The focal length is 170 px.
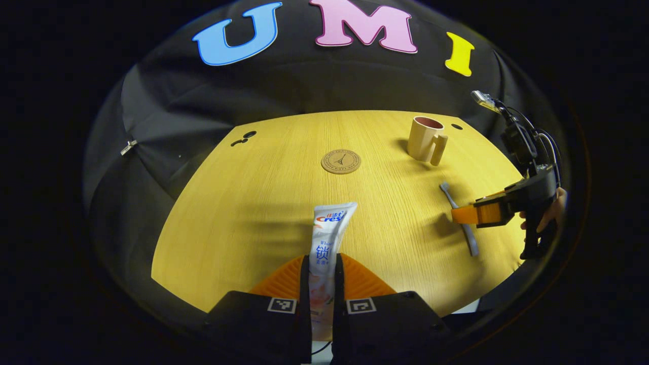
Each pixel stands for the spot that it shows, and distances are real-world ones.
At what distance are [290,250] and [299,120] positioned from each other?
1.697 feet

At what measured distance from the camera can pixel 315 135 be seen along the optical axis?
0.470 meters

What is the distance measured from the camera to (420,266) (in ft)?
0.565

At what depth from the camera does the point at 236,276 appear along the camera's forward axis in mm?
188

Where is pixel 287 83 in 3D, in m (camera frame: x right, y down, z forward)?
(-0.135, -0.414, 0.456)

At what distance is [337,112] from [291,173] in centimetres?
41.1

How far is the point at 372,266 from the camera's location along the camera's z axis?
18.9 cm

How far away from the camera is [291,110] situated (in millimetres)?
575

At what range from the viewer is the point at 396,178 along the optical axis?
0.996 feet

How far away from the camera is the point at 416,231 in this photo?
0.212 m

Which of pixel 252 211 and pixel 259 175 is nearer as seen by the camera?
pixel 252 211

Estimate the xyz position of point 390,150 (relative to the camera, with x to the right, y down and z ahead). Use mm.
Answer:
(165, -104, 380)

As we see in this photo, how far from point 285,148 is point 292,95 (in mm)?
280

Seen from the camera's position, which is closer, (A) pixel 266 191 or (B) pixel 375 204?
(B) pixel 375 204

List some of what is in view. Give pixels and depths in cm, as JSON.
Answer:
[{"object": "round brown cork coaster", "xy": [340, 161], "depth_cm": 36.5}]

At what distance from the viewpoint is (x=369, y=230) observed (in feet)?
0.762

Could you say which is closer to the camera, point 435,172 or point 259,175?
point 435,172

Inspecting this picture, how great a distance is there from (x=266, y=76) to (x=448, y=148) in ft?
2.090
